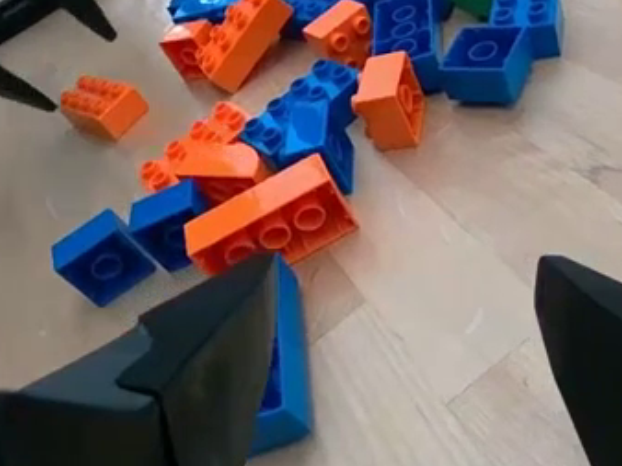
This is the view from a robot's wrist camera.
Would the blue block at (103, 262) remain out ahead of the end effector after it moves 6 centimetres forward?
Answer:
Yep
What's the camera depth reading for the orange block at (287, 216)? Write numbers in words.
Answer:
Twenty-four centimetres
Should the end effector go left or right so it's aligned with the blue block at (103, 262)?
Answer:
Left
